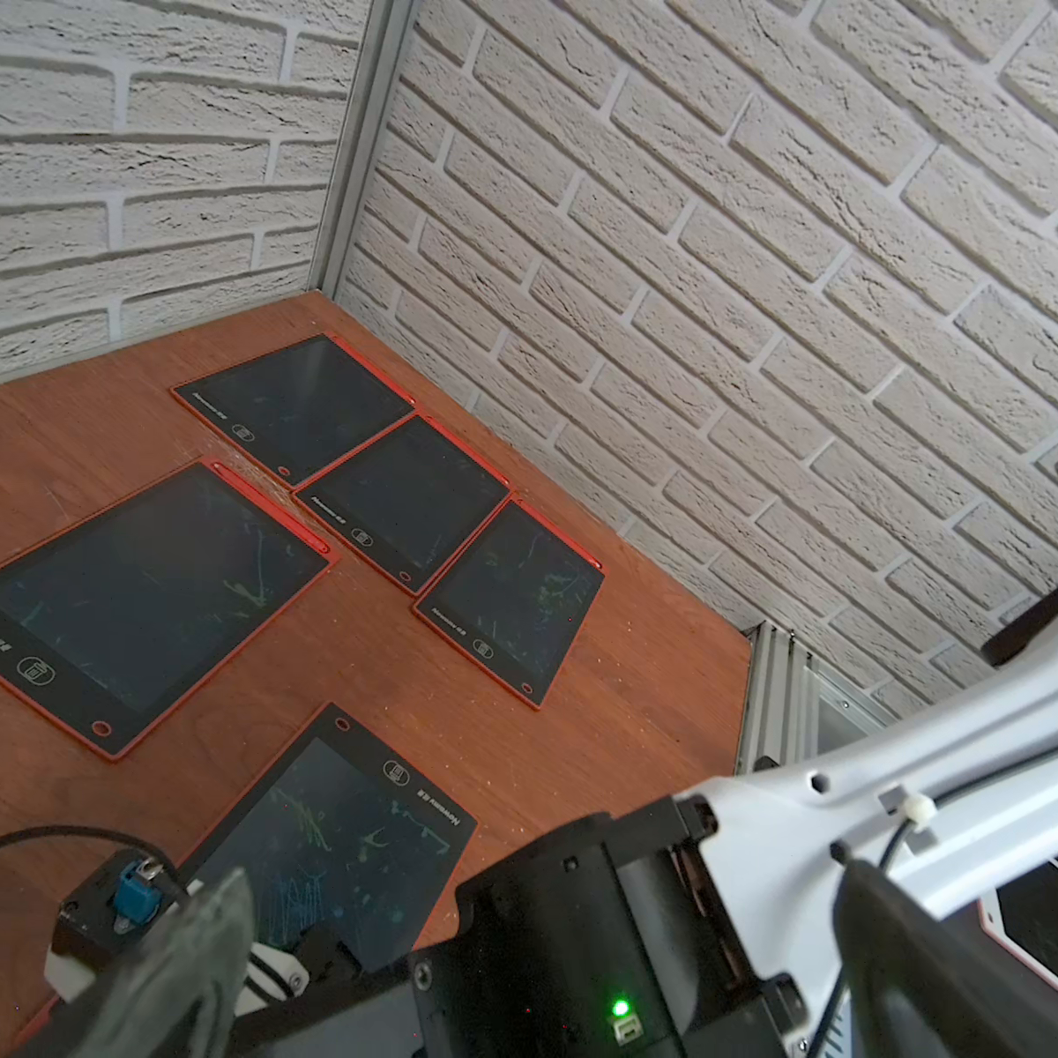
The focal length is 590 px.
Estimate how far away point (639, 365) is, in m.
0.669
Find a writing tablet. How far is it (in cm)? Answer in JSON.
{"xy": [123, 607], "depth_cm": 40.9}
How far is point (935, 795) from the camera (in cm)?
19.4
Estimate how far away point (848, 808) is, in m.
0.188
